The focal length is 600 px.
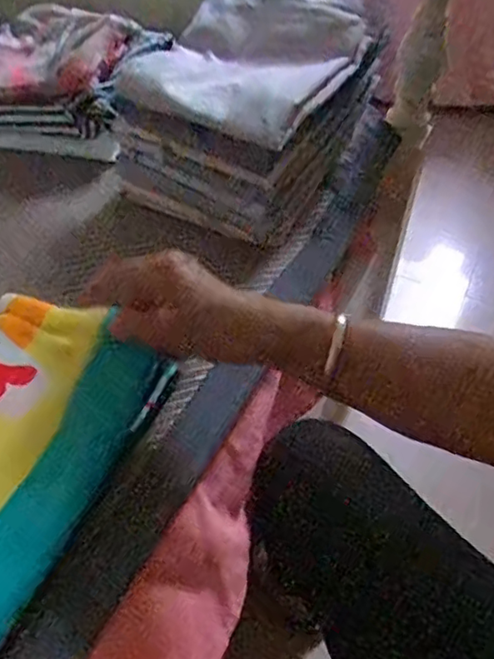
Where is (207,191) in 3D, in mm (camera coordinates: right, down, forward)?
(-39, -136, 595)

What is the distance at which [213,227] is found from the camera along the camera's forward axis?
0.618 m

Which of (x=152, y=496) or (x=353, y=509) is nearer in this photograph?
(x=152, y=496)

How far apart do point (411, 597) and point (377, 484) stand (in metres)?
0.104

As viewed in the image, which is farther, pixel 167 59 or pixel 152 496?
pixel 167 59

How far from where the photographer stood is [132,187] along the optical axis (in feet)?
2.094

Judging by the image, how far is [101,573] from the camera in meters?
0.424

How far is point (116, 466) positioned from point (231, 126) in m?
0.311

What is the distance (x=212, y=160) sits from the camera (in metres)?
0.571

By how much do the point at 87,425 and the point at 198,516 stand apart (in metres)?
0.117

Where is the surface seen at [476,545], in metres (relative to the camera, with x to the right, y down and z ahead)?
(0.200, 0.188, 0.521)

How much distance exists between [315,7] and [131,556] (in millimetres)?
549

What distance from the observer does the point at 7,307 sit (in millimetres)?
518

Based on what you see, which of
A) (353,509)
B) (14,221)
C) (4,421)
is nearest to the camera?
(4,421)

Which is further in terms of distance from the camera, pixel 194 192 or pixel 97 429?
pixel 194 192

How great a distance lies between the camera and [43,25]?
0.774 metres

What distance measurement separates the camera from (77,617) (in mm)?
407

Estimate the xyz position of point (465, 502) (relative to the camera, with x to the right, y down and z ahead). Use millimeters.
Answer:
(190, 151, 522)

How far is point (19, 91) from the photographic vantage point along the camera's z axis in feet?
2.236

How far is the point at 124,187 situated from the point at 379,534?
436 mm

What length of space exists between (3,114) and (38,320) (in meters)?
0.331

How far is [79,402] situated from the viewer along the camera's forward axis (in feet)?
1.424

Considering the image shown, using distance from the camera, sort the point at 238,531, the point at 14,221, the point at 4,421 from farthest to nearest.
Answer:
the point at 14,221 > the point at 238,531 > the point at 4,421
